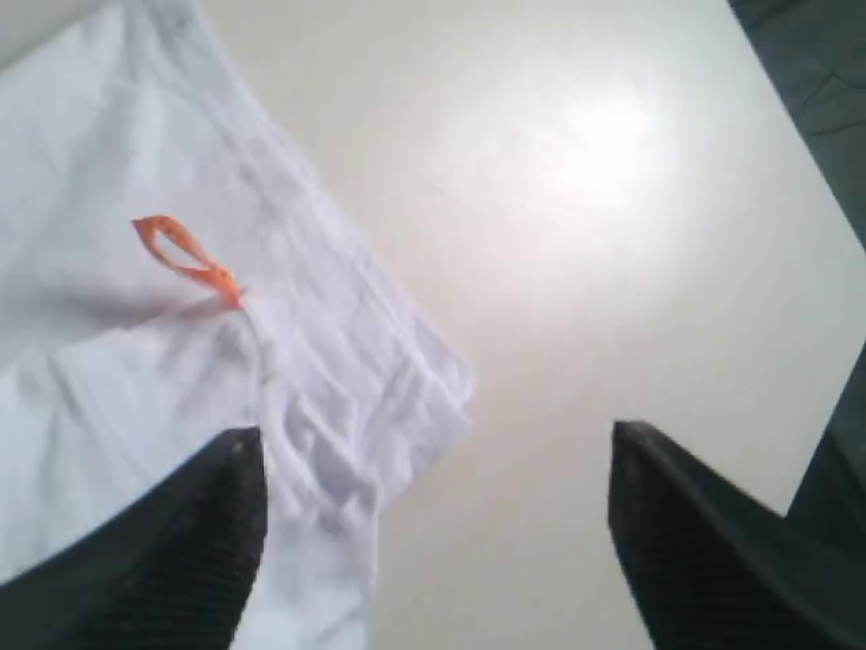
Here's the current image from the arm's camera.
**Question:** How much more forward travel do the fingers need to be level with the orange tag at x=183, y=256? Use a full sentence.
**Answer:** Ignoring sideways offset, the orange tag at x=183, y=256 is ahead of the fingertips along the gripper's axis by 17.6 cm.

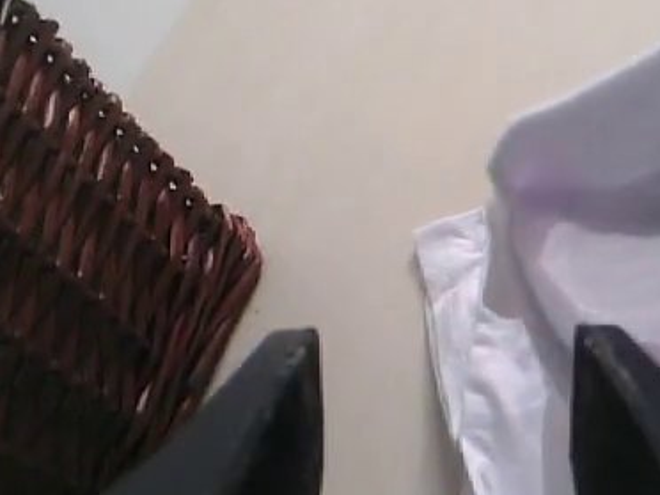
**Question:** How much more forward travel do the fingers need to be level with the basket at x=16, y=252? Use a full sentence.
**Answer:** Ignoring sideways offset, the basket at x=16, y=252 is ahead of the fingertips along the gripper's axis by 23.5 cm.

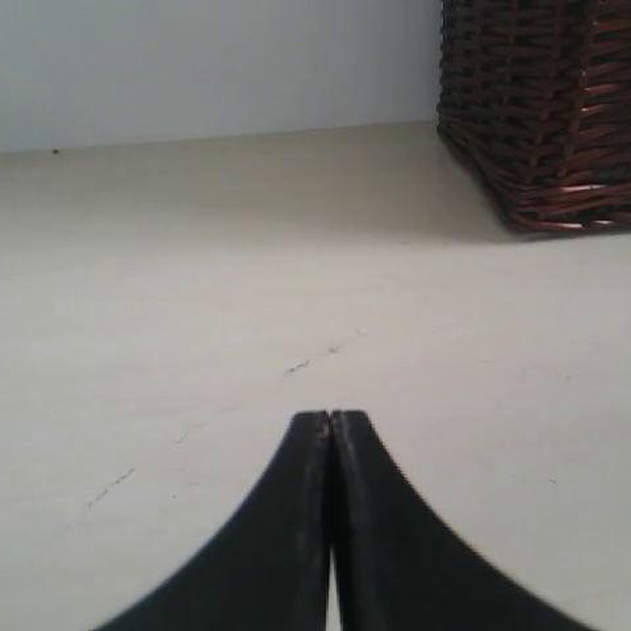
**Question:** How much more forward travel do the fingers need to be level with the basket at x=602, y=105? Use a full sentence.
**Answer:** Ignoring sideways offset, the basket at x=602, y=105 is ahead of the fingertips along the gripper's axis by 32.9 cm.

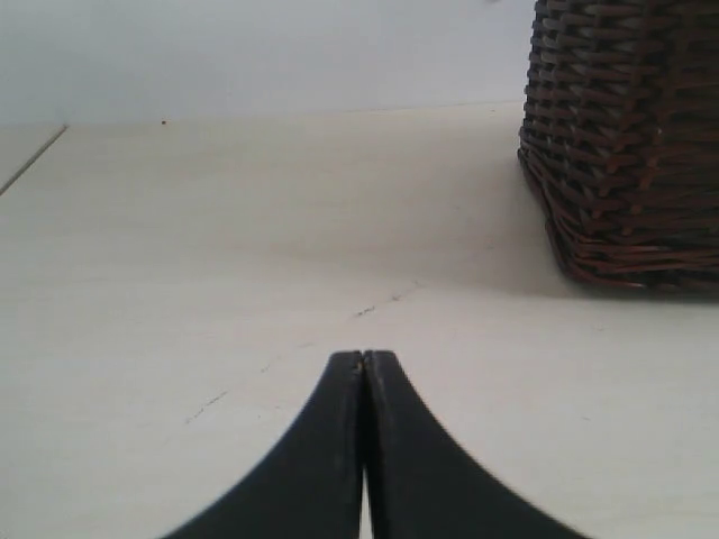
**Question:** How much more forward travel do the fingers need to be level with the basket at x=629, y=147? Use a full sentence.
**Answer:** Ignoring sideways offset, the basket at x=629, y=147 is ahead of the fingertips along the gripper's axis by 23.4 cm.

